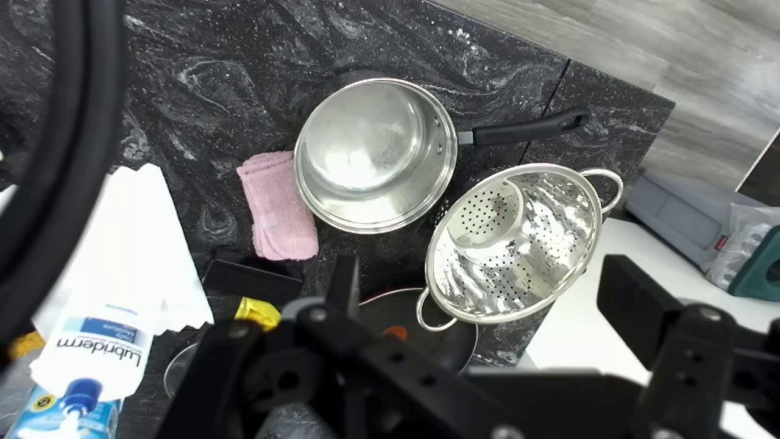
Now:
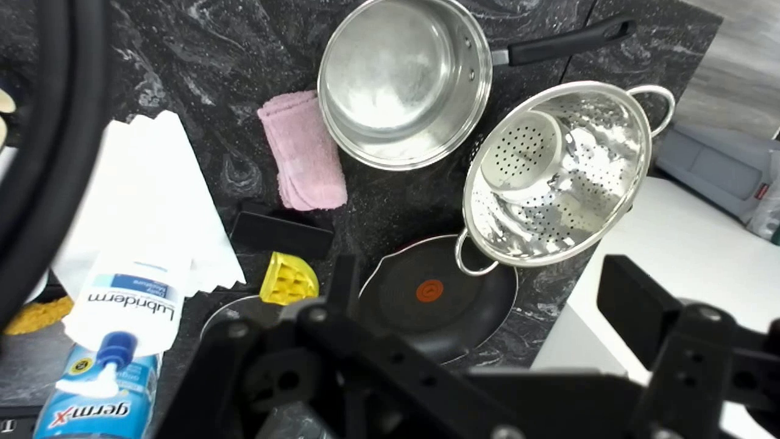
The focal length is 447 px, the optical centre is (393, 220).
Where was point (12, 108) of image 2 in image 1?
[1, 157]
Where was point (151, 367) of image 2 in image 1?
[113, 405]
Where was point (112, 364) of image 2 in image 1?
[75, 412]
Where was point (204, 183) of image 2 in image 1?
[181, 230]
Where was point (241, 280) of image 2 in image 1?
[210, 321]
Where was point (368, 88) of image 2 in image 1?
[344, 151]
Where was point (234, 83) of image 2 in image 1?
[216, 141]
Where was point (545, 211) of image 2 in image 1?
[505, 269]
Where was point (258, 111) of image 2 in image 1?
[238, 169]
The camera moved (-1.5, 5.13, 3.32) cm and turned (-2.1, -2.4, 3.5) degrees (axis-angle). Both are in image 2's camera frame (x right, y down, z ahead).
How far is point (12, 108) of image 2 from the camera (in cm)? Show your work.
Same point in image 1: (1, 157)
Lens distortion: small
Without the rotation = (1, 157) rotated by (2.1, 2.4, -3.5) degrees = (28, 166)
Shift in y = 166 - 108 = 58 px
Pixels from centre = 166 - 220 = -54 px
Depth = (focal length · move down - pixels from centre · move ahead) / shift = (447 · 5.13 - (-54) · 3.32) / 58 = (2293.11 - (-179.28)) / 58 = 2472.39 / 58 = 42.6 cm
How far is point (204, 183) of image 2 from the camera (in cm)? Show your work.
Same point in image 1: (181, 230)
Lens distortion: small
Without the rotation = (181, 230) rotated by (2.1, 2.4, -3.5) degrees = (204, 226)
Shift in y = 226 - 183 = 43 px
Pixels from centre = 226 - 220 = 6 px
Depth = (focal length · move down - pixels from centre · move ahead) / shift = (447 · 5.13 - 6 · 3.32) / 43 = (2293.11 - 19.92) / 43 = 2273.19 / 43 = 52.9 cm
